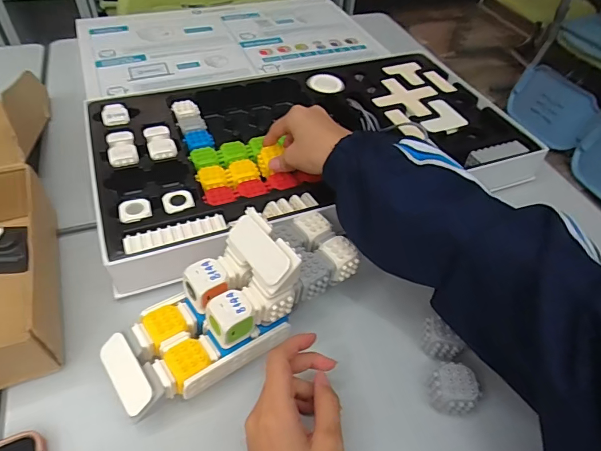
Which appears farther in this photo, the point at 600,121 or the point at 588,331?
the point at 600,121

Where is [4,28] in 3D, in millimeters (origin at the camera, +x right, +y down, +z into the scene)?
(-1048, -699, 1470)

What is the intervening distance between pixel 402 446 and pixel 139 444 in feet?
0.711

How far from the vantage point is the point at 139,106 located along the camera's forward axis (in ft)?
1.803

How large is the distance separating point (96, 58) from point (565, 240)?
2.462ft

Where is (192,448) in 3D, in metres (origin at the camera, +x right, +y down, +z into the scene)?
(-0.088, 0.182, 0.338)

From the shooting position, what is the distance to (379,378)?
377 mm

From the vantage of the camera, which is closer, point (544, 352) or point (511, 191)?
point (544, 352)

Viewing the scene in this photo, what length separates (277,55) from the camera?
759 mm

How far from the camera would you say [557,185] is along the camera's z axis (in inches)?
22.80

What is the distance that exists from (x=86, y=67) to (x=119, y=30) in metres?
0.149

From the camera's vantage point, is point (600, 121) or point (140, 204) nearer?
point (140, 204)

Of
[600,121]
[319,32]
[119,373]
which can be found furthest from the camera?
[600,121]

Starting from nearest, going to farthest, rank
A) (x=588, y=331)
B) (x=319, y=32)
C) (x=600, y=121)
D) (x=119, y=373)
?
(x=588, y=331) < (x=119, y=373) < (x=319, y=32) < (x=600, y=121)

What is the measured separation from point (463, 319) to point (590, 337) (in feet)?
0.306

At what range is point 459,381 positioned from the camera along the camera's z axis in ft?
1.141

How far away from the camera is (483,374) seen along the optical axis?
37.3 cm

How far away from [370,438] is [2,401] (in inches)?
12.29

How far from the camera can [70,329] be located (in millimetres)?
394

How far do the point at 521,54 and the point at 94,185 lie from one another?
8.063ft

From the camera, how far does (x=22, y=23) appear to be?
1.494 meters

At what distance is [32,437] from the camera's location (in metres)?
0.320

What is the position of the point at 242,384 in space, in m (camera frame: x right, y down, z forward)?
(-0.051, 0.140, 0.363)
